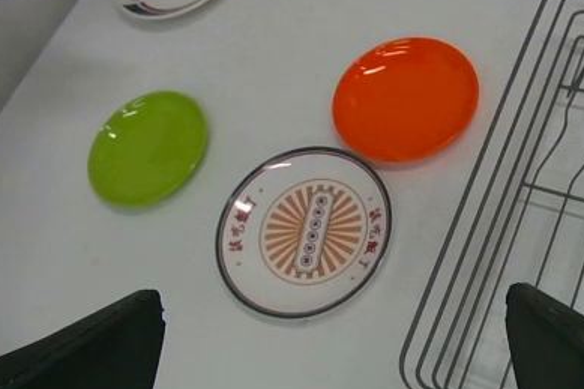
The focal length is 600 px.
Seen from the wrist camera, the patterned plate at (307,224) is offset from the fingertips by 4.0 centimetres left.
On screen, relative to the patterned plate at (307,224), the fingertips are lower.
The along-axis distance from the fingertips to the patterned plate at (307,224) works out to 29.5 centimetres.
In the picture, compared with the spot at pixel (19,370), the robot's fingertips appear higher.
